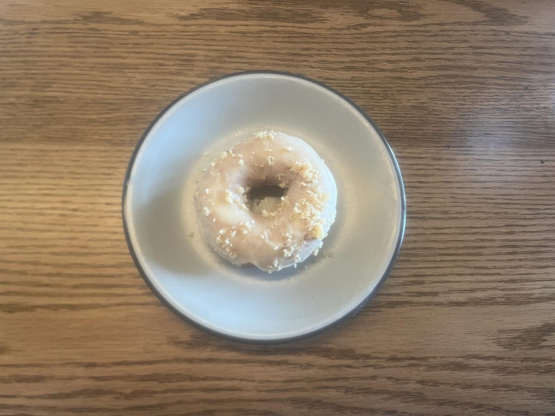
- Under 0.6 m from the camera, the round plate seen at (247, 286)?
- Yes.
- What distance is there between the round plate seen at (247, 286) and the donut seen at (263, 218)? Reply in plain English.
- It's about 0.044 m.
- what is distance of point (164, 145) to the camera
Reply in plain English.
- Around 0.278 m.
- Need to know how much deeper point (502, 76) is than the plate rim seen at (241, 338). Reply in plain English.
- 0.084 m, approximately.
- how about the donut seen at (263, 218), is it farther than 0.2 m from the camera
- Yes.
- what is distance of point (410, 113) to the camera
Reply in plain English.
- It's about 0.321 m away.
- What's the depth to point (144, 54)? Reply in plain English.
- I'd say 0.316 m.
